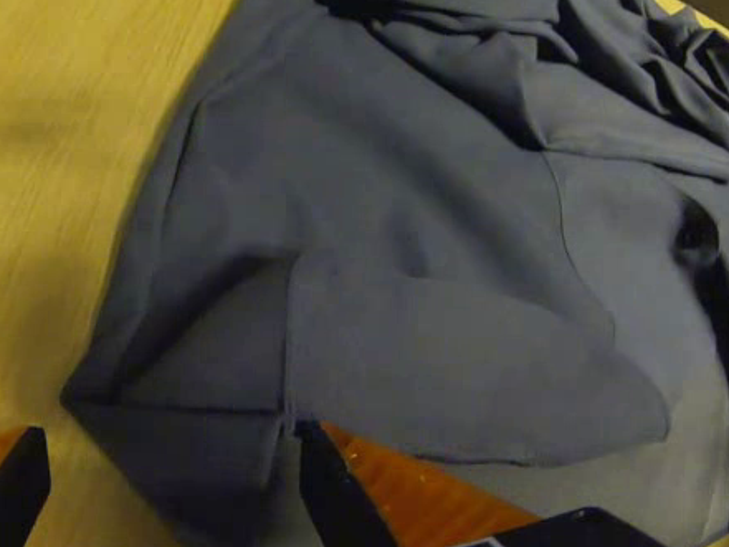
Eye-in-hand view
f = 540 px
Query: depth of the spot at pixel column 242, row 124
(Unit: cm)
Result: 23.2
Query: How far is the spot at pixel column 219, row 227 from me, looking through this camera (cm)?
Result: 20.1
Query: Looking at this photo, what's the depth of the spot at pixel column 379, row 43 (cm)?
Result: 27.8
